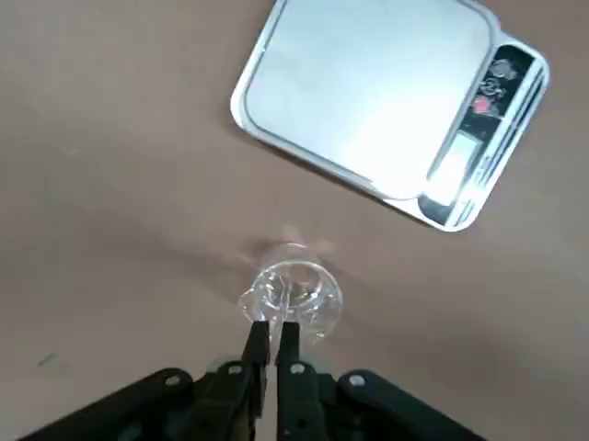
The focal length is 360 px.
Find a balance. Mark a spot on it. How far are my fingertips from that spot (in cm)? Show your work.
Where the fingertips would meet: pixel (277, 341), depth ≈ 15.6 cm
Balance: pixel (368, 102), depth ≈ 24.4 cm
Ahead = object depth - fingertip depth = 24.4 - 15.6 = 8.8 cm
Right of the fingertips ≈ 5.8 cm
Down from the fingertips ≈ -13.5 cm
Straight-line distance = √(ahead² + right² + down²) = √(8.8² + 5.8² + (-13.5)²) = 17.1 cm
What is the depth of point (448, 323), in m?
0.306
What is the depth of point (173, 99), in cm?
27.0
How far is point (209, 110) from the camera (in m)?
0.273
